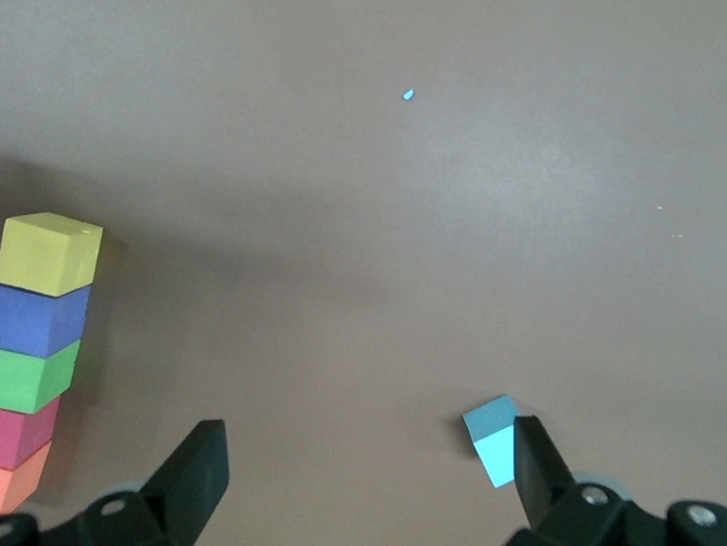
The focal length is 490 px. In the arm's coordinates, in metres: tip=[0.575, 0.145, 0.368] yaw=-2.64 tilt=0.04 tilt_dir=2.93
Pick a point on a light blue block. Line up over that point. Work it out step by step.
Light blue block: at (494, 451)
Where the gripper would land: (381, 254)
Offset right in the picture ≈ 0.116 m
Offset up in the picture ≈ -0.199 m
Picture right, in the arm's axes = (cos(yaw), sin(yaw)) = (cos(-2.64), sin(-2.64)) = (-0.877, -0.481)
Picture up, in the arm's axes = (-sin(yaw), cos(yaw)) = (0.481, -0.877)
Move = offset right × picture right + offset up × picture up = 0.116 × (-0.877, -0.481) + (-0.199) × (0.481, -0.877) = (-0.197, 0.119) m
Target = tip + move = (0.575, 0.145) + (-0.197, 0.119) = (0.378, 0.264) m
Distance to move = √((-0.197)² + 0.119²) = 0.230 m
Lined up before the move (within 0.02 m)? 0.230 ≥ 0.02, so no
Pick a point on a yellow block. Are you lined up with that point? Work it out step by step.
Yellow block: at (50, 250)
Where the gripper would land: (381, 254)
Offset right in the picture ≈ -0.311 m
Offset up in the picture ≈ 0.017 m
Picture right, in the arm's axes = (cos(yaw), sin(yaw)) = (cos(-2.64), sin(-2.64)) = (-0.877, -0.481)
Picture up, in the arm's axes = (-sin(yaw), cos(yaw)) = (0.481, -0.877)
Move = offset right × picture right + offset up × picture up = -0.311 × (-0.877, -0.481) + 0.017 × (0.481, -0.877) = (0.281, 0.135) m
Target = tip + move = (0.575, 0.145) + (0.281, 0.135) = (0.856, 0.280) m
Distance to move = √(0.281² + 0.135²) = 0.312 m
Lined up (within 0.02 m)? 0.312 ≥ 0.02, so no
